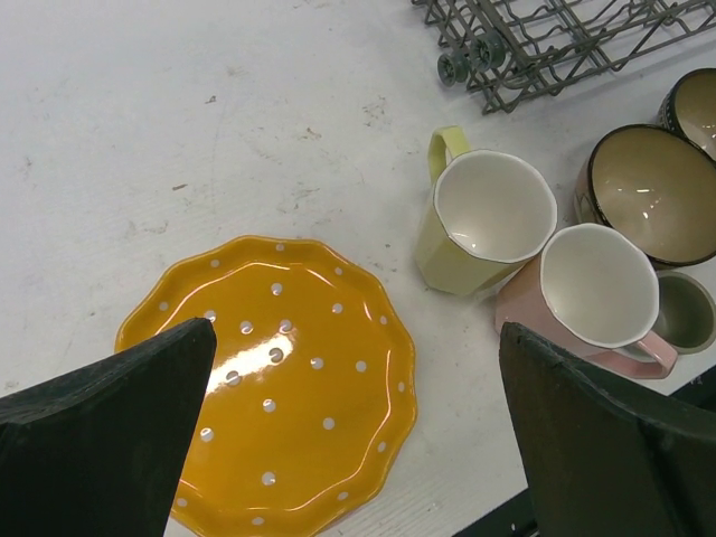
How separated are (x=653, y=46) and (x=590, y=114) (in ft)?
0.448

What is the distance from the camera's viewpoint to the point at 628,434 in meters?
0.073

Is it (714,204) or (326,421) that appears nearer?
(326,421)

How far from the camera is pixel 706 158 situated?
1.330 feet

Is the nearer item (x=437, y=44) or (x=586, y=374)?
(x=586, y=374)

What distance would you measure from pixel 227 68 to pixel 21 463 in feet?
1.491

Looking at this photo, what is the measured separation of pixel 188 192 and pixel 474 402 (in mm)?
295

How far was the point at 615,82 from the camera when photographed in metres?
0.507

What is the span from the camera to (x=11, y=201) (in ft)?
1.307

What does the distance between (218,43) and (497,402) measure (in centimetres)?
41.6

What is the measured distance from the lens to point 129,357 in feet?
0.356

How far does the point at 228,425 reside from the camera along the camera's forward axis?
312mm

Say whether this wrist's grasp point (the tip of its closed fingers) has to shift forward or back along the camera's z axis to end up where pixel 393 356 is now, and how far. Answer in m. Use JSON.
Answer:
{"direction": "forward", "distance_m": 0.189}

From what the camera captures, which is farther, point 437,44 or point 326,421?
point 437,44

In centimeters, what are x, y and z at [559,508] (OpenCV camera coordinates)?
(4.3, 5.0, 9.9)

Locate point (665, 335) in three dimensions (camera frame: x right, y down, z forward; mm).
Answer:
(266, 58, 408)

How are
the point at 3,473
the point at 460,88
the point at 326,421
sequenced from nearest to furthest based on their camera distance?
1. the point at 3,473
2. the point at 326,421
3. the point at 460,88

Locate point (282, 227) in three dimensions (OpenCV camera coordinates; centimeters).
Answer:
(-6.4, -3.5, 41.5)

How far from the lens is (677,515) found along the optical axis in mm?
61

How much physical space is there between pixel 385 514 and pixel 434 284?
17.6cm

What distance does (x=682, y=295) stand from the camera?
38.8 centimetres

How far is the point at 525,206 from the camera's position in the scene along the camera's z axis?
32.8 cm

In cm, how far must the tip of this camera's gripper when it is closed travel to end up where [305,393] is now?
19.1

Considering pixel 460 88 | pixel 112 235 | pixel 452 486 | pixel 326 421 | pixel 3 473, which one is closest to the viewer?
pixel 3 473

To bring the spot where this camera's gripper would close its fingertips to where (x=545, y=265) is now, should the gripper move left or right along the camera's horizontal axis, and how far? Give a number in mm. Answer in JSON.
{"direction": "right", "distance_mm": 123}

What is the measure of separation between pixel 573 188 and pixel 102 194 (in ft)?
1.388

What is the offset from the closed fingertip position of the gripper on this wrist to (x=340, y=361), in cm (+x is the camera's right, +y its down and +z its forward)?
(-1.1, 4.6, 18.6)
